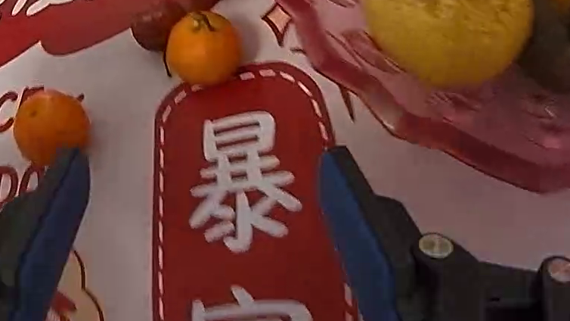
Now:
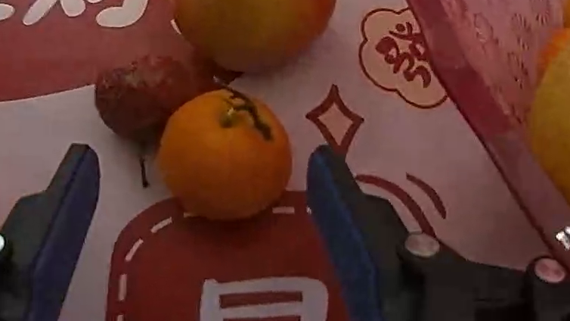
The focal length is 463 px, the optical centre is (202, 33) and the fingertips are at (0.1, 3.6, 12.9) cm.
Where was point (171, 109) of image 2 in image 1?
[169, 32]
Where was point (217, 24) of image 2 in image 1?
out of view
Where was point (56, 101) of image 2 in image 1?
[114, 41]
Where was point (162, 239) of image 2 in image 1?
[181, 104]
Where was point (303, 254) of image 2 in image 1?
[258, 99]
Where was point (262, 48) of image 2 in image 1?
out of view
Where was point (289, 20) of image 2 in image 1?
out of view
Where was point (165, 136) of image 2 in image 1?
[168, 45]
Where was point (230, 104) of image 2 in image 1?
[193, 22]
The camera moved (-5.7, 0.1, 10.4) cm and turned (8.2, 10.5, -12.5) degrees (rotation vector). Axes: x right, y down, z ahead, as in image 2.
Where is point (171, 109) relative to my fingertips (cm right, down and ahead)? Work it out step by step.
Match in image 1: (169, 32)
Lens distortion: small
With the camera's turn undone = (169, 32) rotated by (-8.2, -10.5, 12.5) degrees = (75, 82)
Disparity in x = 75 - 171 = -96 px
Pixels from centre = 75 - 202 = -127 px
Depth = (focal length * move right - pixels from centre * move ahead) / disparity = (463 * (-5.7) - (-127) * 10.4) / (-96) = (-2639.1 - (-1320.8)) / (-96) = -1318.3 / (-96) = 13.7 cm
Right of the camera = (x - centre x) * depth / focal length = (171 - 202) * 13.7 / 463 = -0.9 cm
Down from the camera = (y - centre y) * depth / focal length = (109 - 33) * 13.7 / 463 = 2.2 cm
Offset = (right, down, depth) - fingertips = (-0.9, 2.2, 13.7) - (0.1, 3.6, 12.9) = (-1.0, -1.4, 0.8) cm
Is that point where the fingertips would close? maybe
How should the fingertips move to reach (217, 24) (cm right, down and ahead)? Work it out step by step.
Match in image 1: out of view, so can't triangulate
Depth by eye: about 15.4 cm
Right of the camera = (x - centre x) * depth / focal length = (217 - 202) * 15.4 / 463 = 0.5 cm
Down from the camera = (y - centre y) * depth / focal length = (24 - 33) * 15.4 / 463 = -0.3 cm
Offset = (right, down, depth) - fingertips = (0.5, -0.3, 15.4) - (0.1, 3.6, 12.9) = (0.4, -3.9, 2.5) cm
Is that point where the fingertips would close? no
